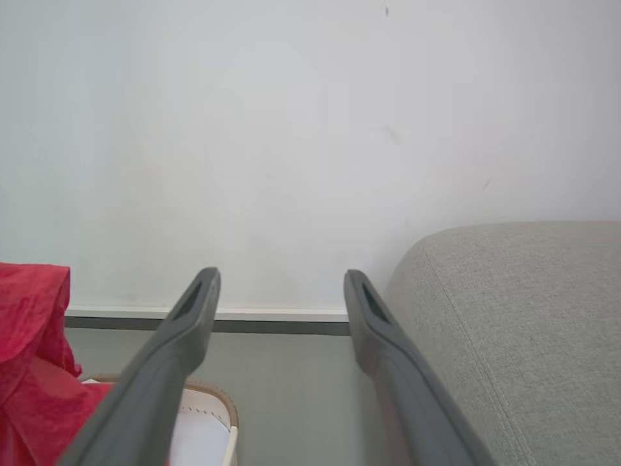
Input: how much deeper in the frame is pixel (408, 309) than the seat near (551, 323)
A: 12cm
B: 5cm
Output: A
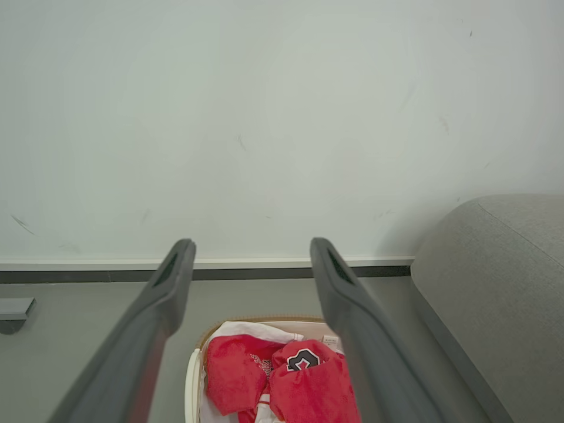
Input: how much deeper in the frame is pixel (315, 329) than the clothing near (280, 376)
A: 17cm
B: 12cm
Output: B
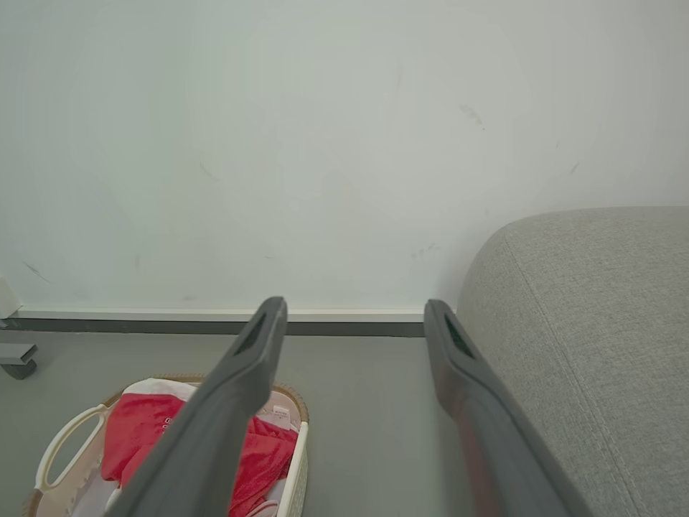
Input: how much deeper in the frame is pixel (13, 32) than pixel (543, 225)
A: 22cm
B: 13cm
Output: B
